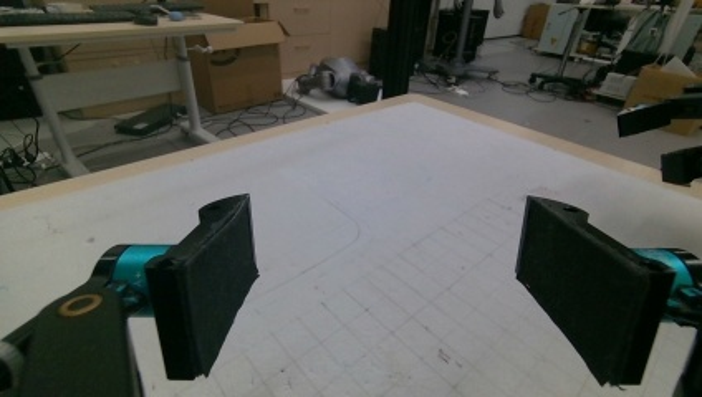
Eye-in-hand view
The surface at column 456, row 220 and the surface at column 504, row 33: which of them is farther from the lens?
Answer:
The surface at column 504, row 33
Work out how far the surface at column 285, row 98 is from the camera's viewpoint.
Answer:
259.6 centimetres
How far apart, point to point, are the surface at column 682, row 177 and the surface at column 504, row 33?
Answer:
548.0 centimetres
Depth to the surface at column 345, row 311, please.
Answer:
24.2 centimetres
distance from camera to the surface at column 682, row 177?
Answer:
25.8 centimetres
camera to the surface at column 282, row 349 distance pls
Answer:
21.6 centimetres
How much is the distance from the surface at column 307, row 330 to the surface at column 282, row 349?
Answer:
2.0 centimetres
In this picture, how far from the camera is the surface at column 307, row 330?
Answer:
22.9 centimetres
